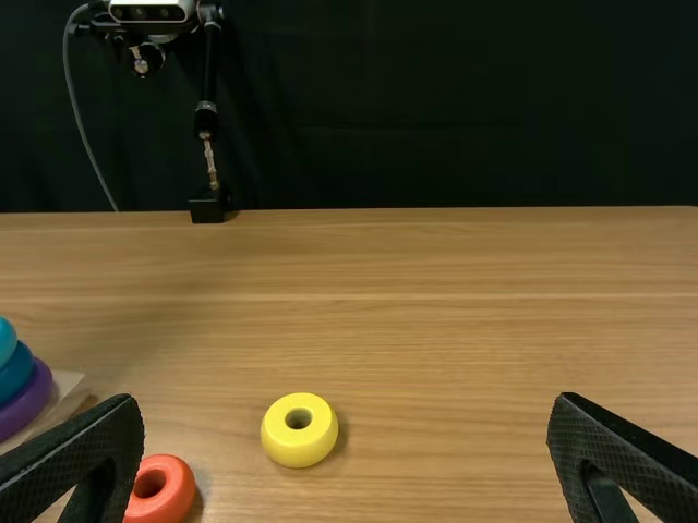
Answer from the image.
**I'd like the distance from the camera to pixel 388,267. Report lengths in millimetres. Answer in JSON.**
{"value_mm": 471}

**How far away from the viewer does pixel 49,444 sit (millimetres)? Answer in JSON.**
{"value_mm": 70}

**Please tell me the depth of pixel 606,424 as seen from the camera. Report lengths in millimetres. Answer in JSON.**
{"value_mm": 74}

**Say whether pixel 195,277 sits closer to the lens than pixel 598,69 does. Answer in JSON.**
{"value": true}

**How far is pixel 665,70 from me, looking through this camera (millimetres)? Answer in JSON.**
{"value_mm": 607}

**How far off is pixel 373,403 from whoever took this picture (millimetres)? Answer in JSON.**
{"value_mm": 303}

